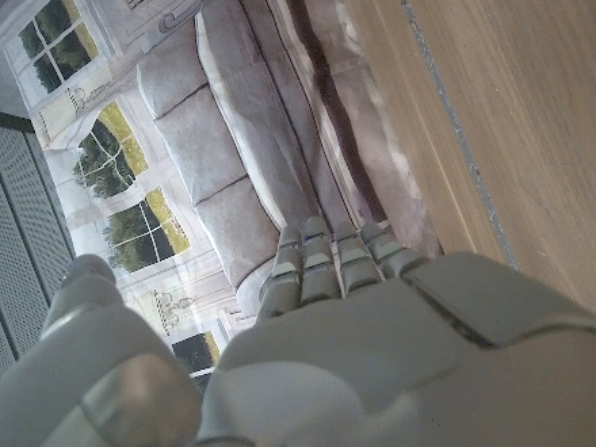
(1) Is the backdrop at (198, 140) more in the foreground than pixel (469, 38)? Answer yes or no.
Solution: No.
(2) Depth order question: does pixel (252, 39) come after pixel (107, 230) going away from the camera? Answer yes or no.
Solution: No.
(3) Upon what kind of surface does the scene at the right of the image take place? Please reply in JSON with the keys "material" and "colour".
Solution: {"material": "wood", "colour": "brown"}
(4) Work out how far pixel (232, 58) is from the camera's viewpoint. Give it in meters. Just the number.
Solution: 0.602
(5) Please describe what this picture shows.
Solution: A grey robotic hand reaches forward over a wooden surface, in front of a printed backdrop depicting a sofa and windows with greenery outside.
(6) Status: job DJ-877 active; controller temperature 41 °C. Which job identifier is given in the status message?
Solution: Job DJ-877
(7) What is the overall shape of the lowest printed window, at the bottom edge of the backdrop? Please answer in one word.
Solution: Rectangular
